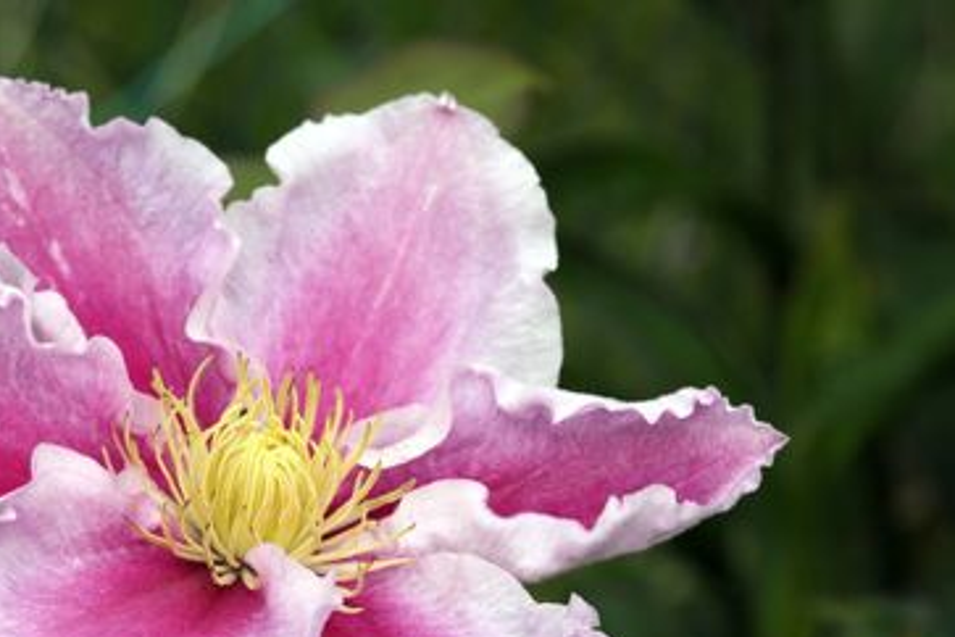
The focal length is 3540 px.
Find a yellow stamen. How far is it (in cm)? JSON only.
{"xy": [264, 480], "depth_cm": 49.5}
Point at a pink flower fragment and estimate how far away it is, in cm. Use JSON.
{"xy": [230, 467], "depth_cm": 49.7}
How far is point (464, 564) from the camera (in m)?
0.480
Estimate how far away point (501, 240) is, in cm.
51.0
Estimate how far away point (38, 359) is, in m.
0.483
